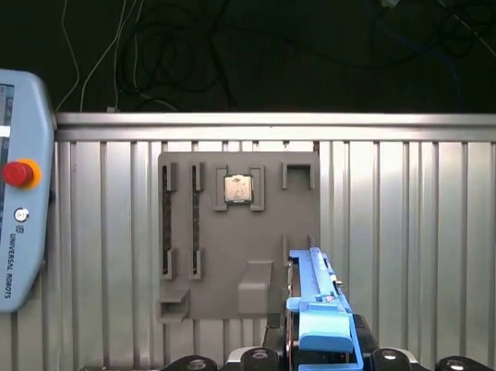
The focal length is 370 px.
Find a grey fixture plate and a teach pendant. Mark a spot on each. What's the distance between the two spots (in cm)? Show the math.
Grey fixture plate: at (238, 234), depth ≈ 47.2 cm
Teach pendant: at (18, 203), depth ≈ 43.8 cm
Gap in the image plane ≈ 26.6 cm
Depth gap = 47.2 − 43.8 = 3.4 cm
Total distance = √(gap in the image plane² + depth gap²) = √(26.6² + 3.4²) = 26.8 cm
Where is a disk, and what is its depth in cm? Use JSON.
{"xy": [319, 328], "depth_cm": 12.5}
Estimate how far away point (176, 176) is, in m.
0.466
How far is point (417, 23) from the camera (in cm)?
132.0
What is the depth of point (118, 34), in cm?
129.9
